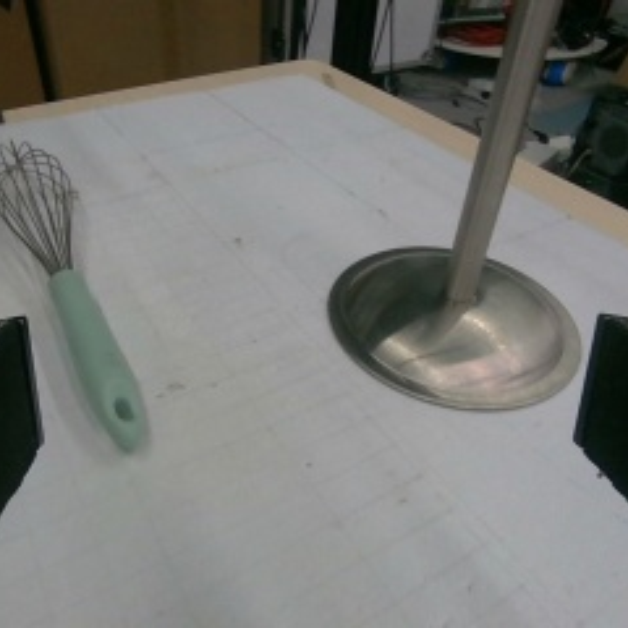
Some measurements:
To make 'the pale green handle is ___ the camera than the whisk' false, which would you put in the blank, farther from or closer to?
Answer:
farther from
If you scatter-plot the objects' pixel coordinates on matplotlib's default y-up axes without inverting them, which of the pale green handle or the whisk is plotted higher?
Answer:
the pale green handle
